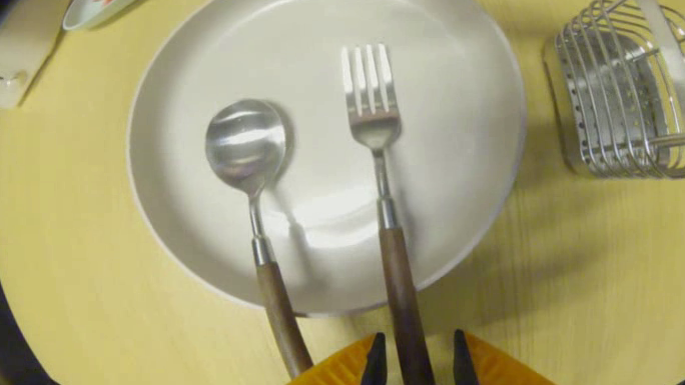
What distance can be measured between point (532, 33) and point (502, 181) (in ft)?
0.413

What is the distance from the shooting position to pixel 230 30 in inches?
6.78

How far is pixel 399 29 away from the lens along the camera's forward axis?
0.163 metres

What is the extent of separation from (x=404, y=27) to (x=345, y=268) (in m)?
0.152

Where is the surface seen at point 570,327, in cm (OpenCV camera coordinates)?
(13.8, 9.8, 15.2)

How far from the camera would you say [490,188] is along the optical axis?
0.137 metres

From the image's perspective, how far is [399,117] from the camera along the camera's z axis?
0.525ft

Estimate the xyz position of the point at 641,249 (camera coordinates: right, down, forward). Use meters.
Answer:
(0.192, 0.040, 0.145)

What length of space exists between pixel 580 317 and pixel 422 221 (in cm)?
13.1

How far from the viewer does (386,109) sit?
16.2 centimetres

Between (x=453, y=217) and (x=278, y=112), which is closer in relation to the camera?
(x=453, y=217)

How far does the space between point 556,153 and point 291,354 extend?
0.184 m

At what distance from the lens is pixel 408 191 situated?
160 millimetres

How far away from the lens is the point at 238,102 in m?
0.169

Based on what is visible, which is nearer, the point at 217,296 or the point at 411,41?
the point at 411,41

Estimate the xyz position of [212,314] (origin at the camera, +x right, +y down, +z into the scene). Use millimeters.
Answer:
(-90, 86, 189)

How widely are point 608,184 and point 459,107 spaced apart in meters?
0.110

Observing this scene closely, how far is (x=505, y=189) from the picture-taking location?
0.426 feet

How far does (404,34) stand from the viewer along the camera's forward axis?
0.162m

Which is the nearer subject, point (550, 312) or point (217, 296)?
point (550, 312)

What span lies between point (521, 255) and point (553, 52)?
0.475 ft
